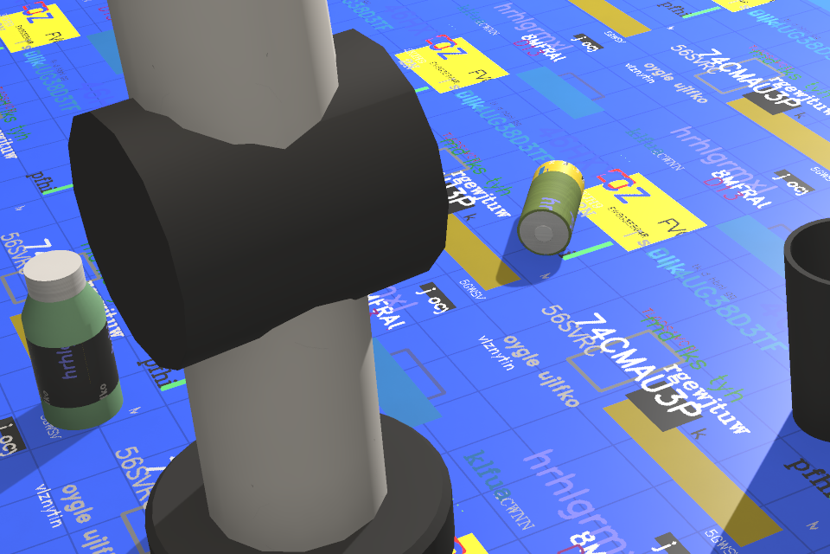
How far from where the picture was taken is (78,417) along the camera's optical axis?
33.89 inches

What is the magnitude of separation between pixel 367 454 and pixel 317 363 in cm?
6.4

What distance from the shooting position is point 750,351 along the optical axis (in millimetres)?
885

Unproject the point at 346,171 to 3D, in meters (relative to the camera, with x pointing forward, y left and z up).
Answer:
(0.629, 0.027, 0.041)

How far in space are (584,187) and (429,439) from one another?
0.806 ft

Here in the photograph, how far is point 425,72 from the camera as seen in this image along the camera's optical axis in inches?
47.54

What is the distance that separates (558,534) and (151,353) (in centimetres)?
22.4

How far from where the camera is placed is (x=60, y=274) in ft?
2.710

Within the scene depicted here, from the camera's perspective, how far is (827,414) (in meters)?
0.804

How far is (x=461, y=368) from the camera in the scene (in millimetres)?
889

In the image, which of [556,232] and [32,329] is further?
[556,232]

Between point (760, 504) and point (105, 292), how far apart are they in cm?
41.9

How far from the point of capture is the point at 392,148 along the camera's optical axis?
25.14 inches

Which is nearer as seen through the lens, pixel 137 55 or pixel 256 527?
pixel 137 55

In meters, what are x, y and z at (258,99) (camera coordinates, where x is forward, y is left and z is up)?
(0.611, 0.059, 0.067)

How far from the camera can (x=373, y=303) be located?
0.949m

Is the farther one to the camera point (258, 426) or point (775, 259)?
point (775, 259)
